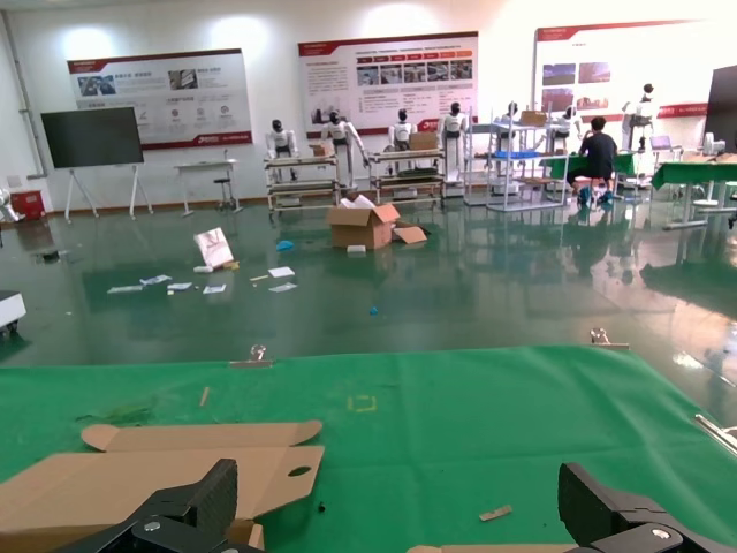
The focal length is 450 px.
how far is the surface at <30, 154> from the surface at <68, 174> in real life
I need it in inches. 19 in
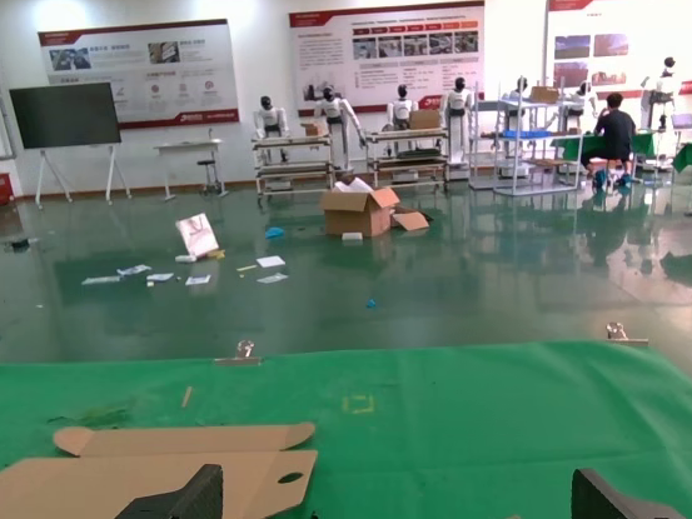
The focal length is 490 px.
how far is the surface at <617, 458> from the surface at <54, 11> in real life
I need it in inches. 295 in
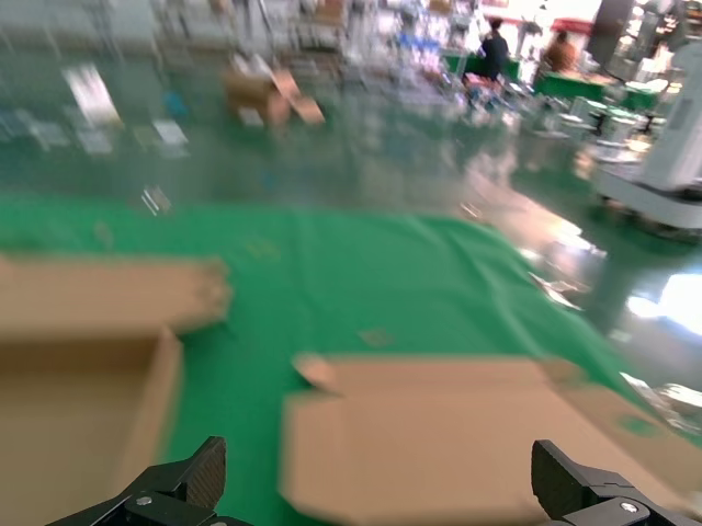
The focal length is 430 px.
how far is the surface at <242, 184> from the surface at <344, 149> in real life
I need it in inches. 50 in
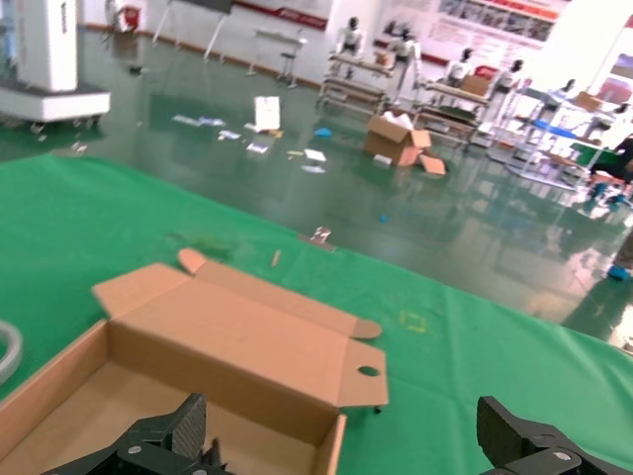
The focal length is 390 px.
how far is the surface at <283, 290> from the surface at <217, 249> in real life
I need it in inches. 5 in
